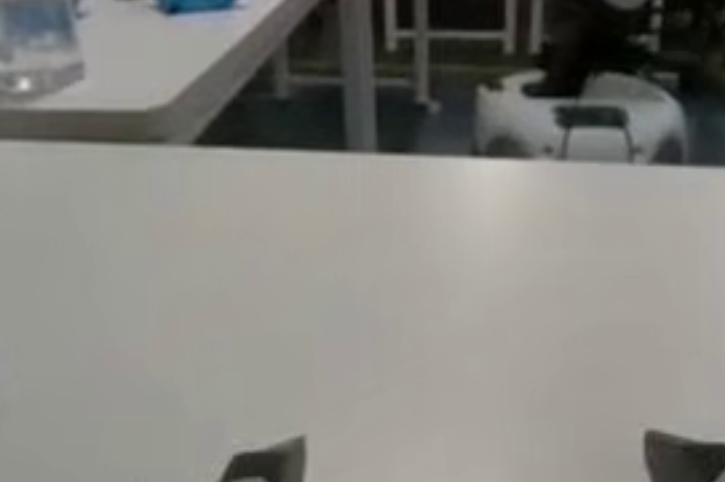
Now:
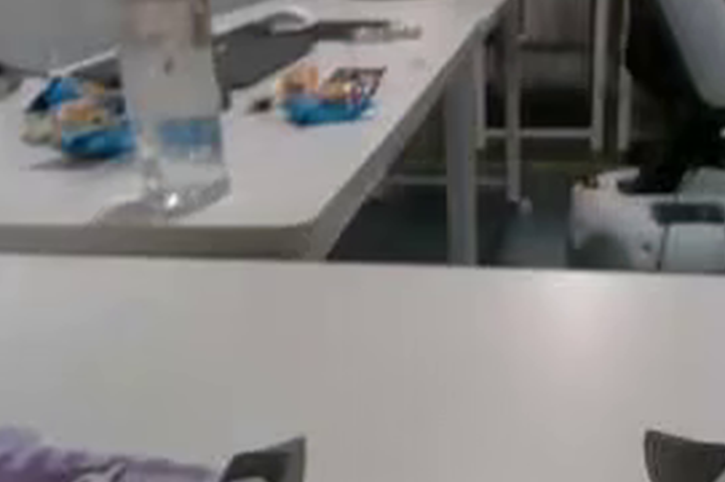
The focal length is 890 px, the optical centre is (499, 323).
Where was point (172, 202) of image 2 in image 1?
[23, 85]
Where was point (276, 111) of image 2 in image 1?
out of view
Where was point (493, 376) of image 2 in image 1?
[321, 249]
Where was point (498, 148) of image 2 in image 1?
[409, 50]
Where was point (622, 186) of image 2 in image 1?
[526, 88]
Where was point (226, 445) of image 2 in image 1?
[51, 312]
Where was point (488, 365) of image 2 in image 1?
[318, 240]
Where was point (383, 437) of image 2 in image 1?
[206, 304]
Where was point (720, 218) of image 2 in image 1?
[621, 122]
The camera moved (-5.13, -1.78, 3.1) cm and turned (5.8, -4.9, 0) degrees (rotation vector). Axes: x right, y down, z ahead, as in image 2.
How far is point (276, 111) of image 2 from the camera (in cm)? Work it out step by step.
In image 1: out of view, so can't triangulate
Depth ≈ 102.5 cm
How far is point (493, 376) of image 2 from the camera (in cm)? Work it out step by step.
In image 1: (321, 249)
Lens distortion: small
Without the rotation = (321, 249) rotated by (-5.8, 4.9, 0) degrees = (400, 340)
Disparity in x = 400 - 493 = -93 px
Pixels from centre = 400 - 499 = -99 px
Depth = (focal length * move right - pixels from centre * move ahead) / disparity = (890 * (-5.13) - (-99) * 3.1) / (-93) = (-4565.7 - (-306.9)) / (-93) = -4258.8 / (-93) = 45.8 cm
